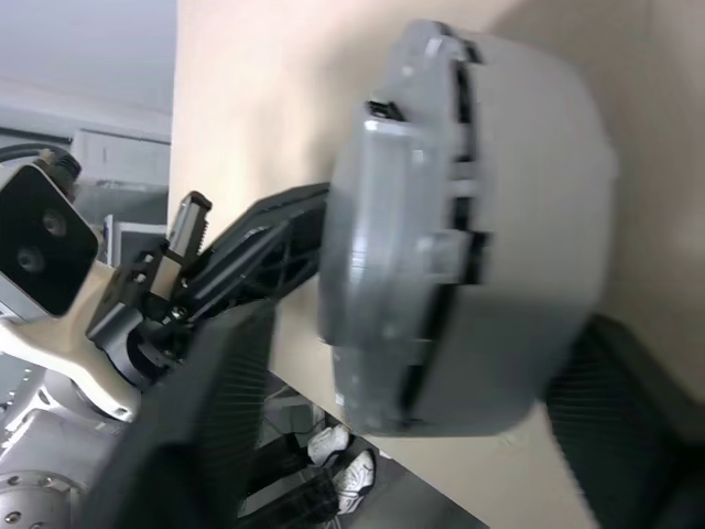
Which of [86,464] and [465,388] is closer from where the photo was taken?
[465,388]

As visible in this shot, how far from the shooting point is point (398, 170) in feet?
0.238

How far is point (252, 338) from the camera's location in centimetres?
8.3

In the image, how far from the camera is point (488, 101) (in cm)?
6.9

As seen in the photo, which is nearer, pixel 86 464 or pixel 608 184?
pixel 608 184

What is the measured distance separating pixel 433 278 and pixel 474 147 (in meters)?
0.021

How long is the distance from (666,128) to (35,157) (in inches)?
7.21

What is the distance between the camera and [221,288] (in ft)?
0.447

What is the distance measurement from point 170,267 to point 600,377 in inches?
5.19

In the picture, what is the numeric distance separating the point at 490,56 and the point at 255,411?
77mm

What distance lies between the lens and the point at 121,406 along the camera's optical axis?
0.153 m

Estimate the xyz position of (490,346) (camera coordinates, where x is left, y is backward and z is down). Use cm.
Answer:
(-2.4, -7.3, 1.4)

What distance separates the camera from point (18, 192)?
133mm

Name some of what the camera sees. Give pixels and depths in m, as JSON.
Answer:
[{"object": "grey motor housing", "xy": [528, 220], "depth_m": 0.066}]

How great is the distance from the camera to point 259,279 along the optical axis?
5.28 inches

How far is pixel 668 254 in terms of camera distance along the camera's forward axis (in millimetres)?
84

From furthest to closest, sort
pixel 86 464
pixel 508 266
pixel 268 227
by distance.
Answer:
1. pixel 86 464
2. pixel 268 227
3. pixel 508 266

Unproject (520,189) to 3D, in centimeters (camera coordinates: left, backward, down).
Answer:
(-2.7, -6.6, -1.2)
